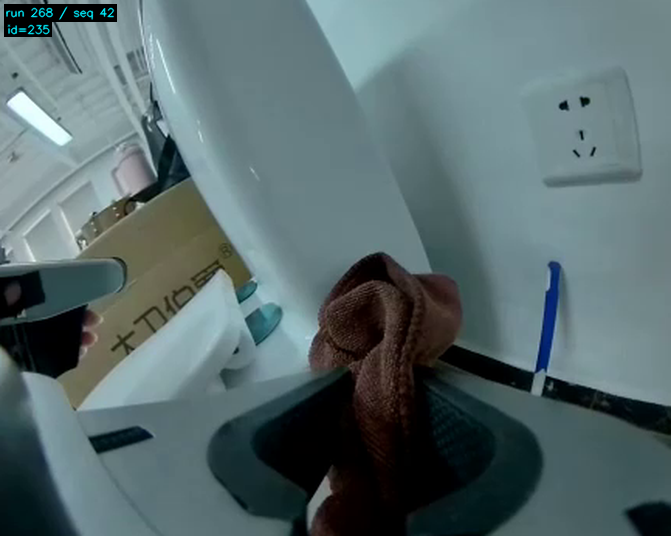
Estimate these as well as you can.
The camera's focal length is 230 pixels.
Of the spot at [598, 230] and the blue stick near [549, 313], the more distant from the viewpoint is the blue stick near [549, 313].
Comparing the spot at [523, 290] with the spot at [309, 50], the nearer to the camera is the spot at [309, 50].
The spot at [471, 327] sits 36 cm from the camera.
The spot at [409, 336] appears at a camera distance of 9 cm.
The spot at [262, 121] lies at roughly 13 cm from the camera.
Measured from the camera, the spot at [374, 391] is 8 cm away.
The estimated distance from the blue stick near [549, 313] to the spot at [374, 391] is 23 cm.
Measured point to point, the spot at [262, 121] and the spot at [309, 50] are 7 cm apart.
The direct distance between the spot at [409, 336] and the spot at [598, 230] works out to 21 cm.
